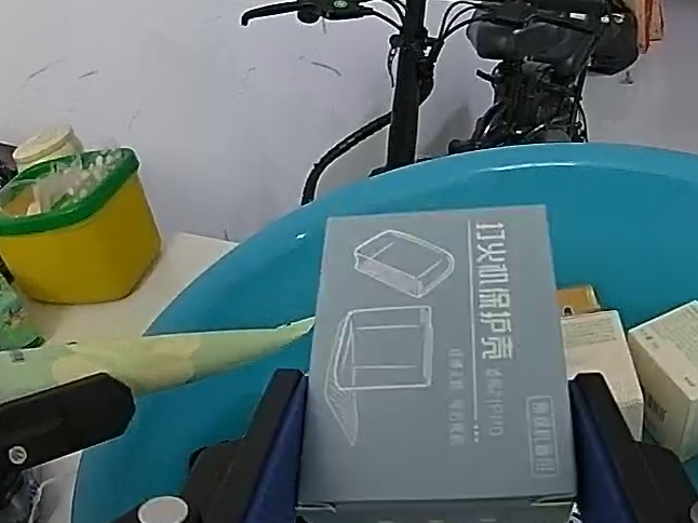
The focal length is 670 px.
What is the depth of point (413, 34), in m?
0.798
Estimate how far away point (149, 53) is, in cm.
88.8
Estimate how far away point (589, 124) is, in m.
2.262
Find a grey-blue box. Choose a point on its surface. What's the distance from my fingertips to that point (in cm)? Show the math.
Where the fingertips would meet: pixel (435, 400), depth ≈ 12.9 cm
Grey-blue box: pixel (442, 403), depth ≈ 10.9 cm
Forward = object depth - fingertip depth = 10.9 - 12.9 = -2.0 cm
Right of the fingertips ≈ 0.1 cm
Down from the fingertips ≈ -0.5 cm
Total distance = sqrt(forward^2 + right^2 + down^2) = sqrt((-2.0)^2 + 0.1^2 + (-0.5)^2) = 2.1 cm
